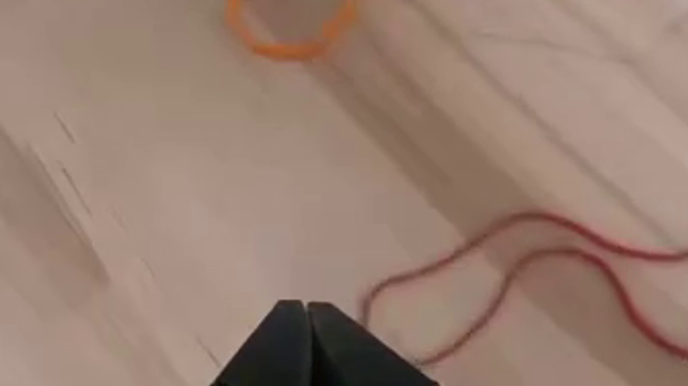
Question: How far would I have to move to get from point (623,50) to point (263,130) in a straight line? Give it in centimetres. Format: JSON
Answer: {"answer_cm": 13.7}

Question: What's the depth of point (142,122) in this frame? Give it in centimetres. Format: JSON
Answer: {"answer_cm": 26.2}

Question: Let me know the depth of point (263,130). Give it in centimetres. Format: JSON
Answer: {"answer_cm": 25.9}

Question: Report the depth value at point (504,66). Give it in centimetres. Format: JSON
Answer: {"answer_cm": 26.3}

